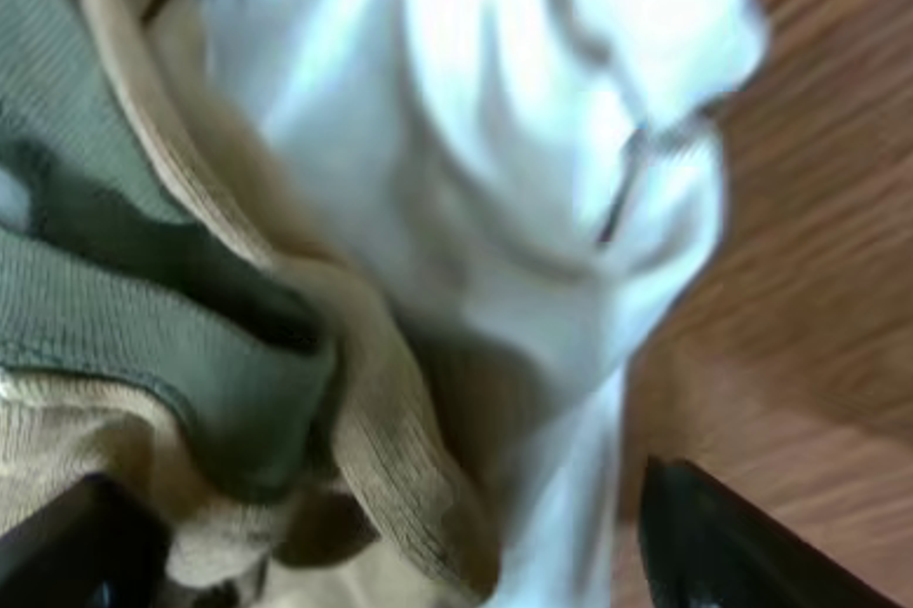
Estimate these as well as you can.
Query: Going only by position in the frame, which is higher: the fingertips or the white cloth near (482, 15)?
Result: The white cloth near (482, 15).
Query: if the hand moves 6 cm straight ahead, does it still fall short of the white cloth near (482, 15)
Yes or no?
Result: No.
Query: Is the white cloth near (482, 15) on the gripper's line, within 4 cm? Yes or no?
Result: No.
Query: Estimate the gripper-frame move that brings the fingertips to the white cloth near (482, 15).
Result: 0.9 cm right, 5.2 cm up and 3.4 cm forward.
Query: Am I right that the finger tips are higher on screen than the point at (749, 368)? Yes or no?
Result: No.
